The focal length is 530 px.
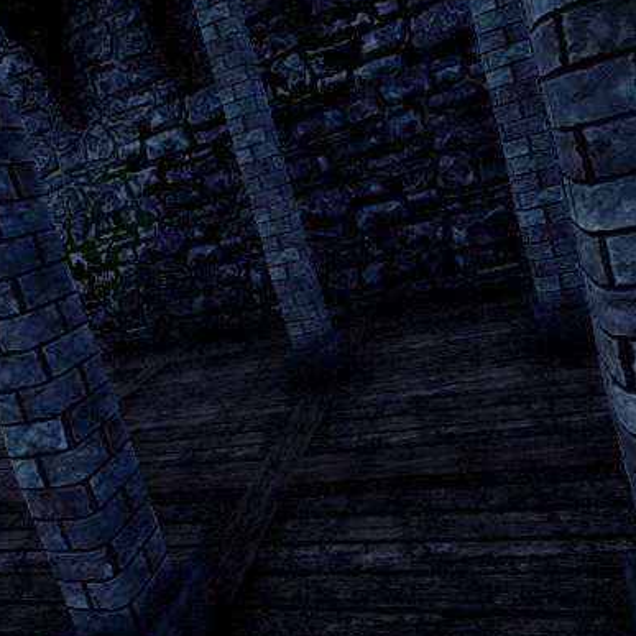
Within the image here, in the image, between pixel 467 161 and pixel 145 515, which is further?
pixel 467 161

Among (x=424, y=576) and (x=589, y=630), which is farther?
(x=424, y=576)

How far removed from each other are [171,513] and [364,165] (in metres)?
4.77

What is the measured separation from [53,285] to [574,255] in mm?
4089

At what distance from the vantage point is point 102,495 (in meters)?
2.43

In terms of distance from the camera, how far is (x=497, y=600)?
8.96 ft

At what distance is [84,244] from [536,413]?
25.5ft

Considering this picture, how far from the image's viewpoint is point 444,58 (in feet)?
20.9

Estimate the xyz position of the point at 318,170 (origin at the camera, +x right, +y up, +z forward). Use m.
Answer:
(-0.01, 2.08, 7.03)

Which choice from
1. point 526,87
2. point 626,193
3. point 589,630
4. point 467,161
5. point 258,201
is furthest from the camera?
point 467,161

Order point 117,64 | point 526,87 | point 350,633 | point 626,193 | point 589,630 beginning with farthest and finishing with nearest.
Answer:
point 117,64 → point 526,87 → point 350,633 → point 589,630 → point 626,193

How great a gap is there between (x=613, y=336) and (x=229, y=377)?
5.43 m

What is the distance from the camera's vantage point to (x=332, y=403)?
514cm

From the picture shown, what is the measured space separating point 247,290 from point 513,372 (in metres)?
4.39

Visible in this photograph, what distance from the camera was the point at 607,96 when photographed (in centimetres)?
133

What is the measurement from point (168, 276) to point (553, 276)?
6096mm

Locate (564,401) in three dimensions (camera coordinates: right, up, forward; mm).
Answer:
(1813, -573, 4115)

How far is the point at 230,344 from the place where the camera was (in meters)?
7.92

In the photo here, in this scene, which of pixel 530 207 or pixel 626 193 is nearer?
pixel 626 193

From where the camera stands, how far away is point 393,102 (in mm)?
6578

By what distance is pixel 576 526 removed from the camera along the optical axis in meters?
3.01

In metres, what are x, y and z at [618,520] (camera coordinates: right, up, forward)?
(1.54, -1.00, 2.97)

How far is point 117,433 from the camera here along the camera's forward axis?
2551 mm
